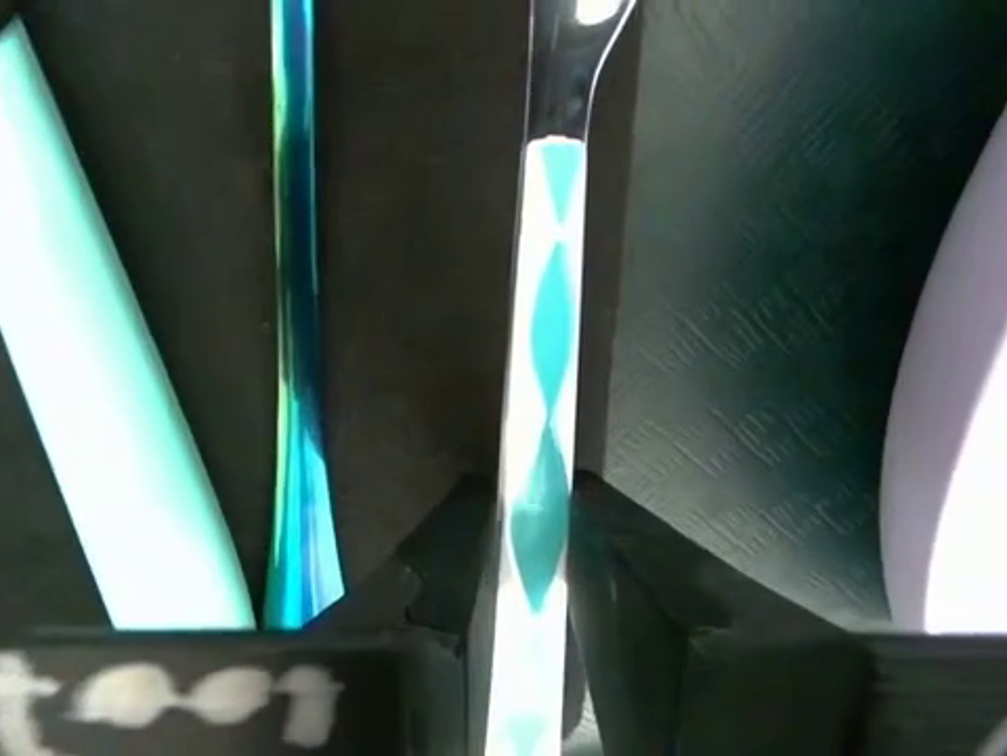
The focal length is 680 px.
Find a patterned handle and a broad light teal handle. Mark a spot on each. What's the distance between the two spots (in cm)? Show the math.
Patterned handle: at (533, 469), depth ≈ 9.8 cm
Broad light teal handle: at (108, 418), depth ≈ 9.8 cm
Difference in the image plane ≈ 6.2 cm
Depth difference = 9.8 - 9.8 = 0.0 cm
Total distance = √(difference in the image plane² + depth difference²) = √(6.2² + 0.0²) = 6.2 cm
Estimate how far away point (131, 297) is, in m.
0.094
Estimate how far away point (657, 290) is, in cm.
10.4
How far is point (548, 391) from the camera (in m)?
0.099
